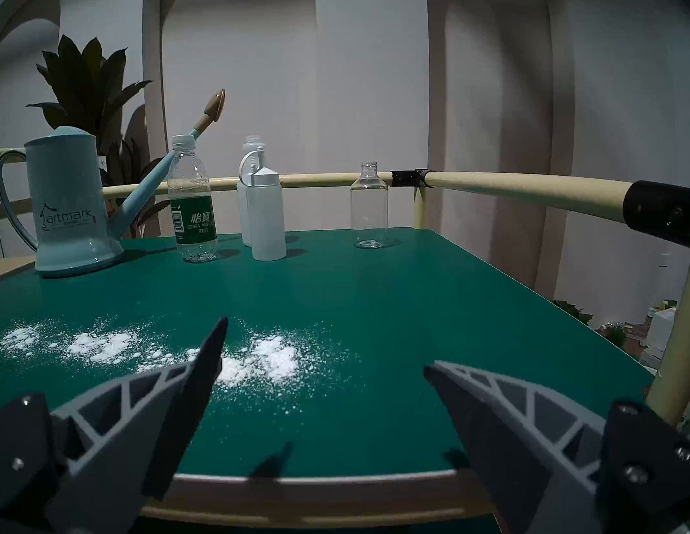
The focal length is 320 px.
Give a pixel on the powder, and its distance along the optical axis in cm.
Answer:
(257,358), 21.5 cm

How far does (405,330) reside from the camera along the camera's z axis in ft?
0.833

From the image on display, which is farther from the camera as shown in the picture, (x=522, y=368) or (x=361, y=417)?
(x=522, y=368)

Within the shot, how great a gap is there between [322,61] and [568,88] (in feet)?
4.188

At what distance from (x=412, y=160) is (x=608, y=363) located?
139.9cm

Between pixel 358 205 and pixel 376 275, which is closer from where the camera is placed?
pixel 376 275

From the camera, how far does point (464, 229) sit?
177.7 cm

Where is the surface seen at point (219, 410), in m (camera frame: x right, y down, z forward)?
(-0.069, 0.079, 0.163)

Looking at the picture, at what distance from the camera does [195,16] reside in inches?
53.39

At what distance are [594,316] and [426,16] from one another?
74.12 inches

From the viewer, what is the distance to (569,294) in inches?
67.33

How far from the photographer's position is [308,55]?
57.56 inches

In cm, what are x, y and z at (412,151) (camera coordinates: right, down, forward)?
(31.8, -53.6, 145.9)

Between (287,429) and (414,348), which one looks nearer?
(287,429)

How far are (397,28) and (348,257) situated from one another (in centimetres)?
135.9

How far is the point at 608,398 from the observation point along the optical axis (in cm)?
16.3

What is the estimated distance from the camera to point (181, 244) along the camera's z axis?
17.67 inches

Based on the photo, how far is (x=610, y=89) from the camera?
1.424 meters
